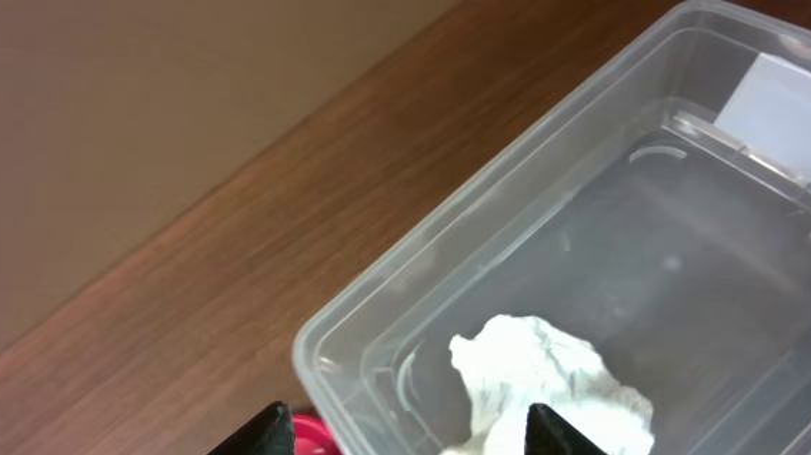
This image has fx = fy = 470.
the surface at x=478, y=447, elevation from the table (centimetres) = 4
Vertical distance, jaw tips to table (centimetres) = 22
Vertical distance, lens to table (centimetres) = 32
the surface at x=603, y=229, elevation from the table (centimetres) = 0
